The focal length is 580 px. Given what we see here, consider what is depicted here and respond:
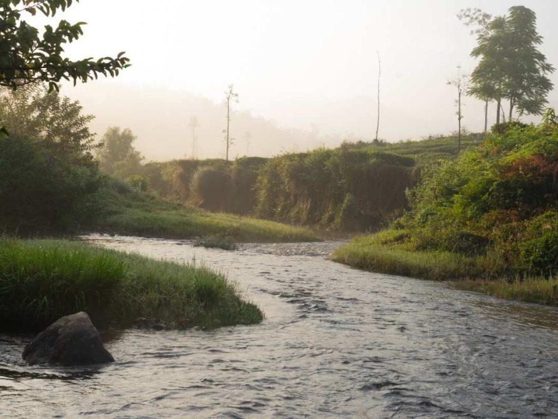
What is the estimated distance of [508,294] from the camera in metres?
16.3

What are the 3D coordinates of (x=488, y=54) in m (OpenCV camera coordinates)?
(22.75, -16.83, 62.85)

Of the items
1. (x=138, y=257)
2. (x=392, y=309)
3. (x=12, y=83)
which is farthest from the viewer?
(x=138, y=257)

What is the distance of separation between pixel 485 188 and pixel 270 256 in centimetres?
948

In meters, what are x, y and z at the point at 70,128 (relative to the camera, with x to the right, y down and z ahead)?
(-11.82, -4.58, 33.05)

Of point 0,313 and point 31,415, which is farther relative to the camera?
point 0,313

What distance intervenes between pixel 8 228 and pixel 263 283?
13231 mm

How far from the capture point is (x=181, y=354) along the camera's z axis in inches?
386

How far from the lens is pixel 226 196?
54814 millimetres

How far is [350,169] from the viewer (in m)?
42.9

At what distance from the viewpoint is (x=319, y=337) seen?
11187mm

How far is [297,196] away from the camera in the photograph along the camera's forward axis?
155ft

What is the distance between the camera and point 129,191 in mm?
45646

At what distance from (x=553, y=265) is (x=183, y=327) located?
1226cm

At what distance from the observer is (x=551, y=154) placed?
75.8 feet

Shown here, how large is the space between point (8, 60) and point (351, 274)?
16.2 m

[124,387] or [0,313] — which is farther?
[0,313]

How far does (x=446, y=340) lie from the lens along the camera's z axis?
11.1 meters

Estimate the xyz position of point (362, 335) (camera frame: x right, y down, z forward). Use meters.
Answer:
(1.65, 2.47, 11.40)

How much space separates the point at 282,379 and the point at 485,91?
197 ft

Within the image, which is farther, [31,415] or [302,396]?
[302,396]

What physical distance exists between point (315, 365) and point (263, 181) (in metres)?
41.4

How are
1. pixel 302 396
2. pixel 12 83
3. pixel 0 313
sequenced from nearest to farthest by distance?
pixel 12 83 < pixel 302 396 < pixel 0 313
